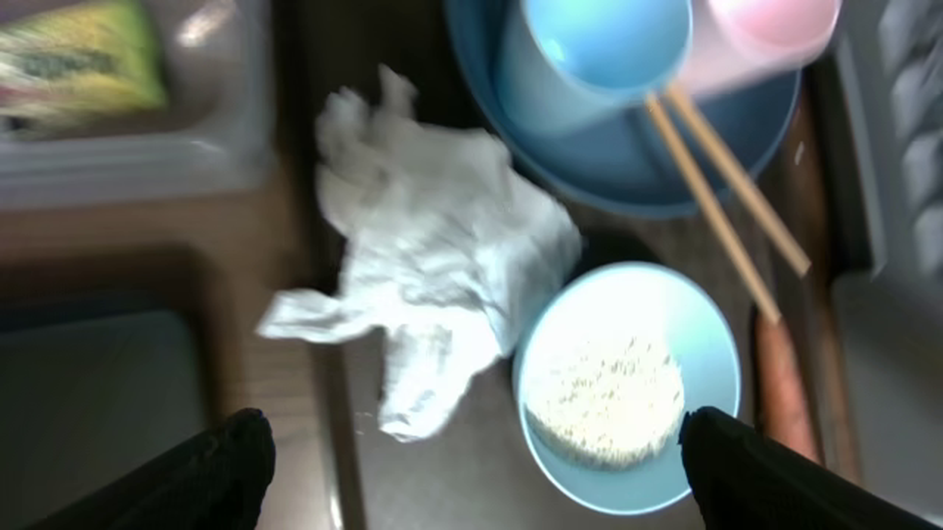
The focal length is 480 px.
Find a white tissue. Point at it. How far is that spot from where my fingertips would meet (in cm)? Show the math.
Where the fingertips would meet: pixel (470, 435), depth: about 9.5 cm
White tissue: pixel (463, 240), depth: about 23.2 cm
Forward = object depth - fingertip depth = 23.2 - 9.5 = 13.7 cm
Right of the fingertips: about -0.5 cm
Down from the fingertips: about -4.6 cm
Straight-line distance = sqrt(forward^2 + right^2 + down^2) = sqrt(13.7^2 + (-0.5)^2 + (-4.6)^2) = 14.5 cm
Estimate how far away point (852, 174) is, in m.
0.301
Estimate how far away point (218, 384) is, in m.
0.231
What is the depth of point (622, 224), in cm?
28.7
